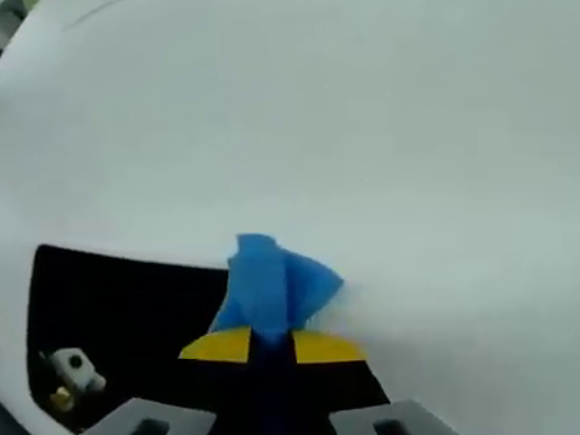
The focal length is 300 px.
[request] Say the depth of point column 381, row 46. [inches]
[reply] I'd estimate 7.4 inches.
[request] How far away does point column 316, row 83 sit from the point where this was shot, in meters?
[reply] It's about 0.190 meters away.
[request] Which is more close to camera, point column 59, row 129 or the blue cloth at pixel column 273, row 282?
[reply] It looks like the blue cloth at pixel column 273, row 282 is nearer.
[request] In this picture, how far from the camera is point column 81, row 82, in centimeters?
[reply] It's 26.5 centimeters away.
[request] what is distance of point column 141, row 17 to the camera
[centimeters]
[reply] Its depth is about 27.1 centimeters.
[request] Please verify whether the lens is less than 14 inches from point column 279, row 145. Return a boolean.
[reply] true
